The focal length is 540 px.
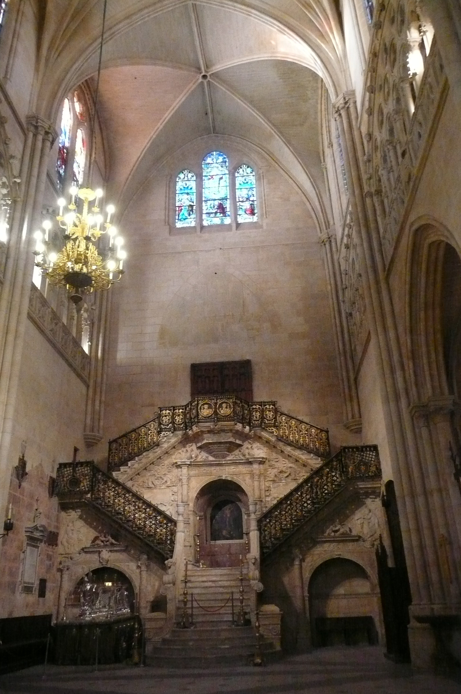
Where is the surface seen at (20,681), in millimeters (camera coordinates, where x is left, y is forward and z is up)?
(2962, 7680, -4716)

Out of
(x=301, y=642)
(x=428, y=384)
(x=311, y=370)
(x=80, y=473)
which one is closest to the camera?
(x=428, y=384)

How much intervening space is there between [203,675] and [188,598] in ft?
11.6

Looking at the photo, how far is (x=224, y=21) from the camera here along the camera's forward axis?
15859 millimetres

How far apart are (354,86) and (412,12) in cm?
487

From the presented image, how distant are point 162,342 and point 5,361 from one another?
313 inches

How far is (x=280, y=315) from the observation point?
58.2 ft

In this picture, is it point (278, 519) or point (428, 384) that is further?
point (278, 519)

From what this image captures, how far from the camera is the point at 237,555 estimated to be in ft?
45.7

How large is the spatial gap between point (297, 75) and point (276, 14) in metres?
3.71

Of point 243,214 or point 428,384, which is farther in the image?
point 243,214

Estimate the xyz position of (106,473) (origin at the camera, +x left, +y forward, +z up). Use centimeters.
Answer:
(293, 1282, -299)

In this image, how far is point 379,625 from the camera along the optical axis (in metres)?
11.4

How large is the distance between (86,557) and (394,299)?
881 centimetres

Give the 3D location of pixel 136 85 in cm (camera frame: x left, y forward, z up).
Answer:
(307, 1784, 857)

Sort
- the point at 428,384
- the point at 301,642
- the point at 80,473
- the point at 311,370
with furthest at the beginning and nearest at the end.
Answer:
the point at 311,370
the point at 80,473
the point at 301,642
the point at 428,384

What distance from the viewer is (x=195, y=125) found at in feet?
65.6

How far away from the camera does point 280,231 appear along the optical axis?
18938mm

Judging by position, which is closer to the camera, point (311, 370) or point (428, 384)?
point (428, 384)

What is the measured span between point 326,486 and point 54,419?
6686 mm

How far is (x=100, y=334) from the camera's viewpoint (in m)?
17.0

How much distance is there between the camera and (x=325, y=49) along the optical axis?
43.5 feet

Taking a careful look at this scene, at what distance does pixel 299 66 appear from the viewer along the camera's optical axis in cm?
1714
